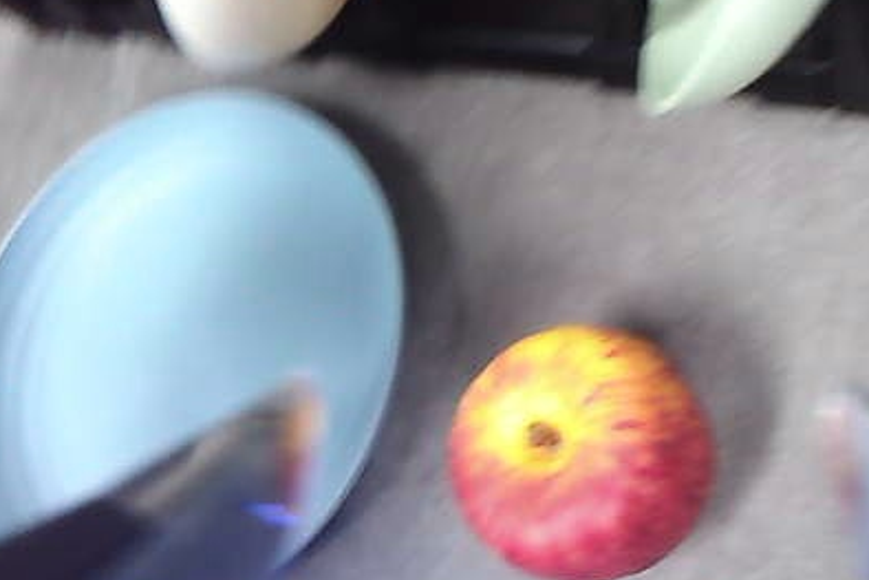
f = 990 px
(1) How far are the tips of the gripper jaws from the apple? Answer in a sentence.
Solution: The separation between the fingertips and the apple measures 0.127 metres.
